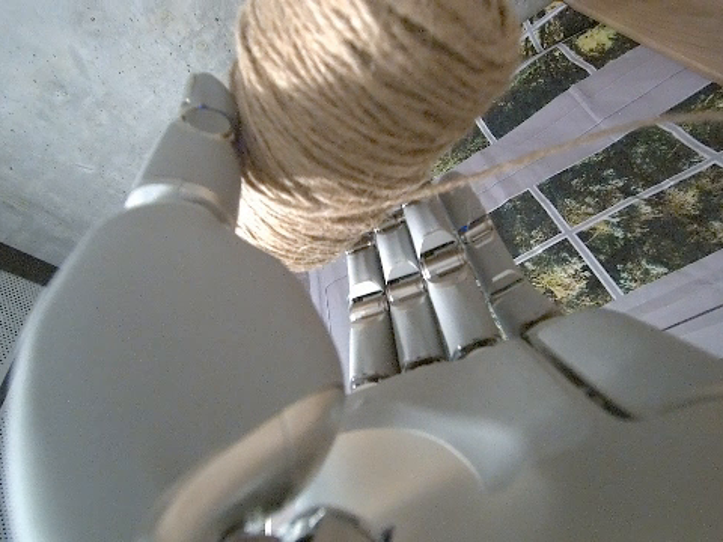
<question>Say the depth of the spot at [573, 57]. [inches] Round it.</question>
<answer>27 inches</answer>
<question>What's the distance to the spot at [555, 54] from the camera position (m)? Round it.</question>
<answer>0.71 metres</answer>
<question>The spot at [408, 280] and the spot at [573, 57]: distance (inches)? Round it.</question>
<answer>31 inches</answer>
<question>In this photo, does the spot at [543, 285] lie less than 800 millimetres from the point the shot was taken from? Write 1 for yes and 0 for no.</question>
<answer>1</answer>
